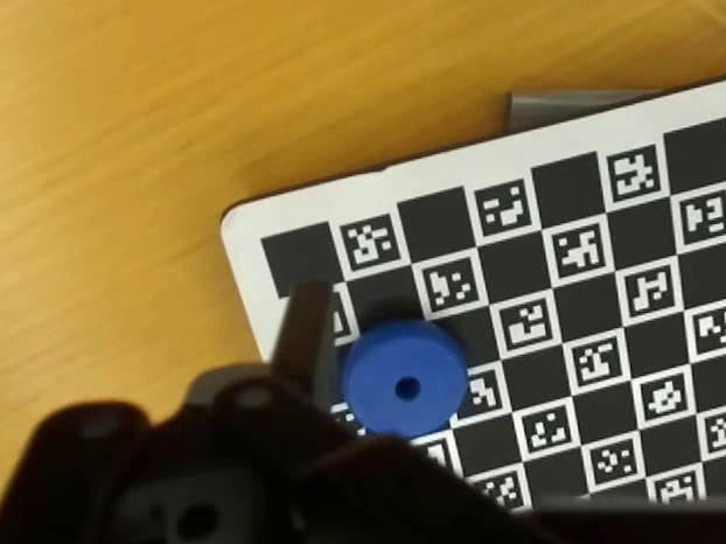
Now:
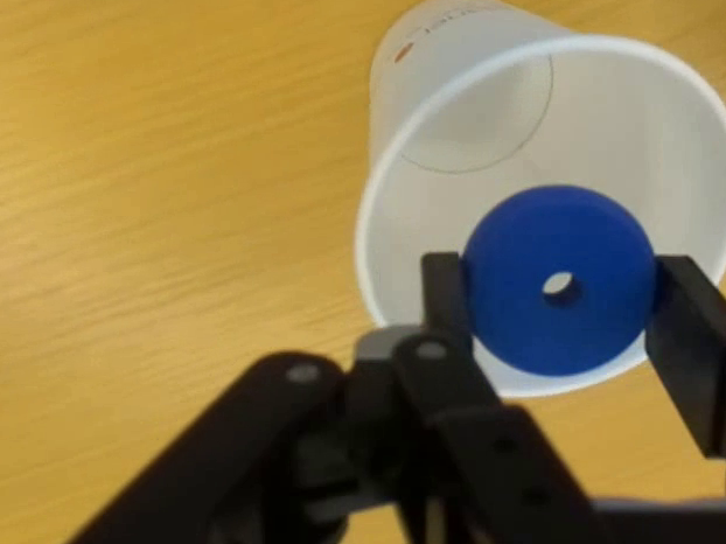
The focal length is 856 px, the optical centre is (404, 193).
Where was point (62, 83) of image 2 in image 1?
out of view
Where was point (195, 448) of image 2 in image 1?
on the gripper
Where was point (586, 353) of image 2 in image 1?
out of view
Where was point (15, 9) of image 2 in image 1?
out of view
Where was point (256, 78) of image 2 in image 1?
out of view
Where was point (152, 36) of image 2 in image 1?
out of view
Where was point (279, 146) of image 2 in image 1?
out of view
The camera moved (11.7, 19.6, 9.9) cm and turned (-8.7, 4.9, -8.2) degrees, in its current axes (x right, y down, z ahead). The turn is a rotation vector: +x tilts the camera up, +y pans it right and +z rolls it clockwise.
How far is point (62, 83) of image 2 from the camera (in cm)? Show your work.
Match in image 1: out of view, so can't triangulate
Depth ~ 26.8 cm
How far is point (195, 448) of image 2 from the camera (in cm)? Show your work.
Match in image 1: it moves with the camera, so can't triangulate
Depth ~ 10.2 cm
